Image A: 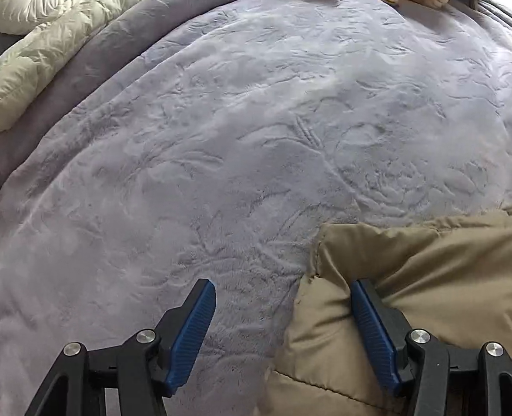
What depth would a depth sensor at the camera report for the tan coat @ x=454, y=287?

It's roughly 3.8 inches from the lens.

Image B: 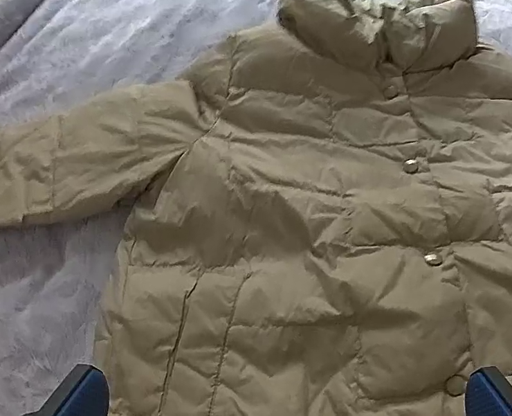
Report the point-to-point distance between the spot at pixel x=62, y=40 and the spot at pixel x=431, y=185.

approx 22.7 inches

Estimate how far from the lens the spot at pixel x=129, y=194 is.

It's 15.9 inches away.

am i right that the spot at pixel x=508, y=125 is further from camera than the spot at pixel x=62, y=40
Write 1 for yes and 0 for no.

0

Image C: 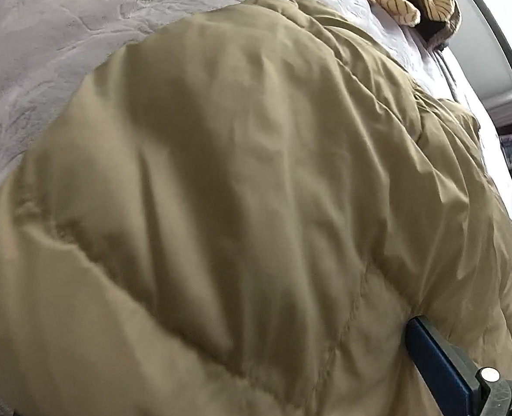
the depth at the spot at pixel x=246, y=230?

2.8 inches.

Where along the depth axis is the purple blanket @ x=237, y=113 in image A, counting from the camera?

Around 8.3 inches.

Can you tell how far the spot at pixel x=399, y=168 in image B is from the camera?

It's roughly 15.7 inches from the lens.

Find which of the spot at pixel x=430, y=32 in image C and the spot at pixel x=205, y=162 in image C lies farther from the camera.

The spot at pixel x=430, y=32 in image C is deeper.

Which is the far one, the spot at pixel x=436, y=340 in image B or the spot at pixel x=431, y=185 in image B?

It's the spot at pixel x=431, y=185 in image B.

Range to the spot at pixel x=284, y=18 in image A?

About 11.6 inches.

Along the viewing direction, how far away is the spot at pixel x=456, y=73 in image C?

Looks like 22.6 inches.

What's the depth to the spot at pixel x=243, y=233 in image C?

Its depth is about 2.8 inches.

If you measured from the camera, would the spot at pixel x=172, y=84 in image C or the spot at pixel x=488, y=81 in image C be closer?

Looks like the spot at pixel x=172, y=84 in image C.

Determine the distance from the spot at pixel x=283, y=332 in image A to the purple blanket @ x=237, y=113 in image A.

Best guess: 6.6 inches.

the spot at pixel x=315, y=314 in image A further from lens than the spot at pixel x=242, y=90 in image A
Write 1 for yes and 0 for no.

0

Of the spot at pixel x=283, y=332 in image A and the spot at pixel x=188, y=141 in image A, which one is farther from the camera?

The spot at pixel x=188, y=141 in image A is farther.

